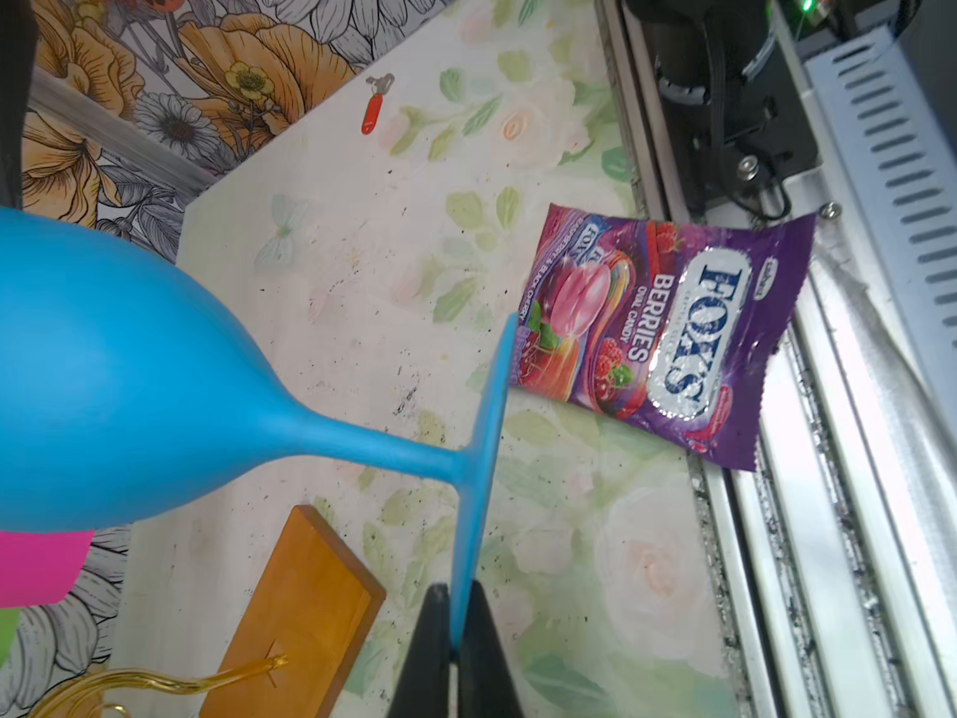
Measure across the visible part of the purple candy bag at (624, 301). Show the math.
Real size ≈ 15.3 cm
Endpoints: (530, 276), (776, 343)
Apparent size = √((776 - 530)² + (343 - 276)²) = 255 px
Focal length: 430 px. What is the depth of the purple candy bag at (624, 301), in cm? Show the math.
Depth = focal length · real size / apparent size = 430 · 15.3 / 255 = 25.8 cm
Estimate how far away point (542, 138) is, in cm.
37.1
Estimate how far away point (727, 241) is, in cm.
25.4
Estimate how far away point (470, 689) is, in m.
0.067
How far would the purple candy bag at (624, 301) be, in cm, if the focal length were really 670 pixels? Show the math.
Depth = focal length · real size / apparent size = 670 · 15.3 / 255 = 40.2 cm
